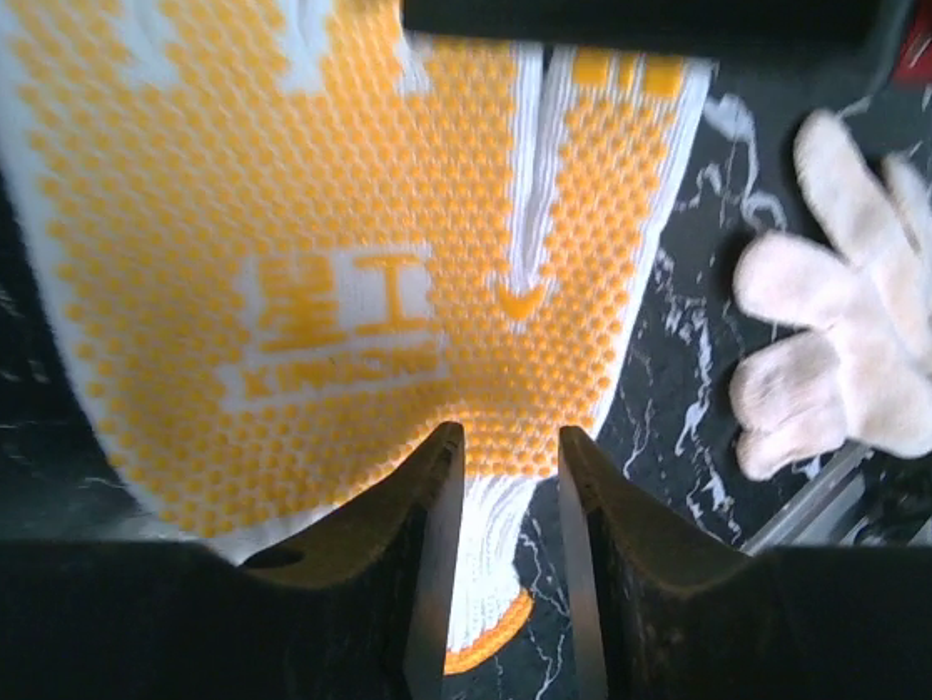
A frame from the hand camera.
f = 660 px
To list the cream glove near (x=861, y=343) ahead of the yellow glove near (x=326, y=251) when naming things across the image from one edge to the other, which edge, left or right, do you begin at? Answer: right
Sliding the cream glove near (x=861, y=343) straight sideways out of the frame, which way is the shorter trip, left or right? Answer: right
